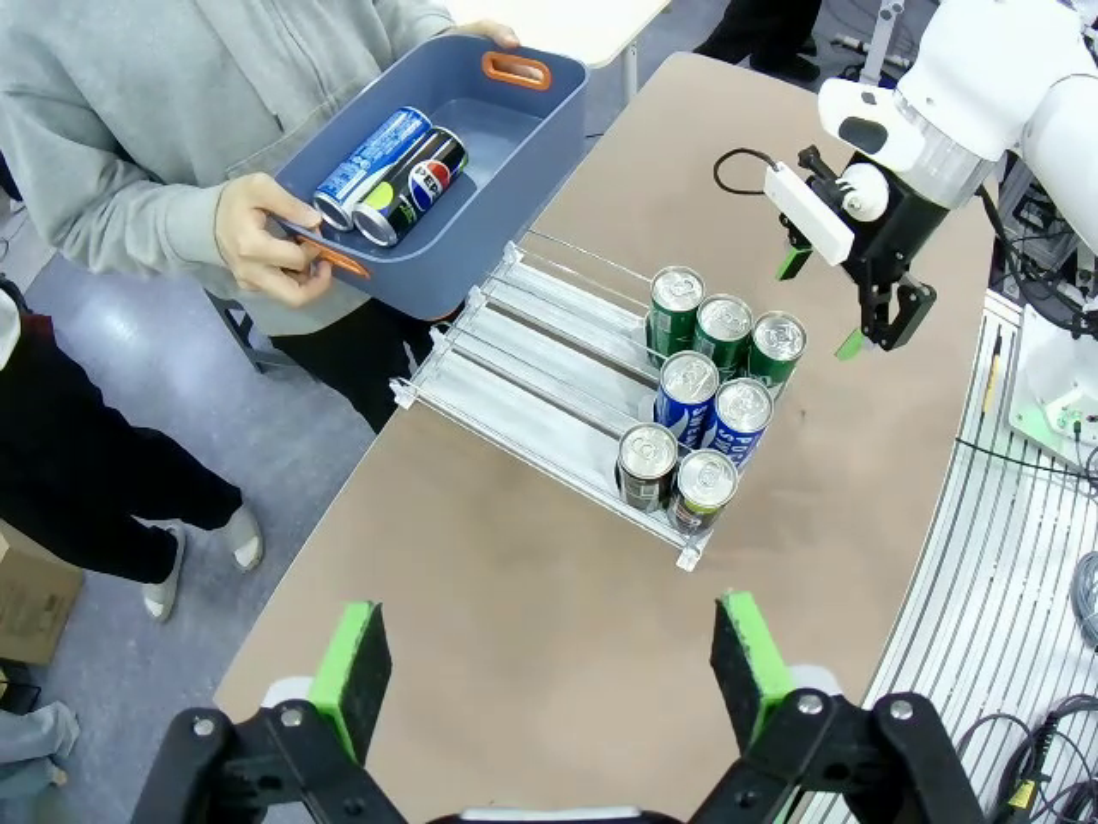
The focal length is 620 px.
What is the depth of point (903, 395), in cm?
64.3
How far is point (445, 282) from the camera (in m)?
0.484
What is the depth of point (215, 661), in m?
1.433
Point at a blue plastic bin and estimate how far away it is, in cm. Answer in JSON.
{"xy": [458, 93], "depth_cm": 60.1}
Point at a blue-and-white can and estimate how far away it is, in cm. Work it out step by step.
Location: (742, 416)
Edge pixels: (714, 405), (762, 432)
Apparent span = √((762 - 714)² + (432 - 405)²) = 55 px
Actual span ≈ 4.7 cm
Distance = focal length × actual span / apparent span = 620 × 4.7 / 55 = 53.0 cm
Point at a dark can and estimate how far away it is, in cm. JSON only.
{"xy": [424, 172], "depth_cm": 50.9}
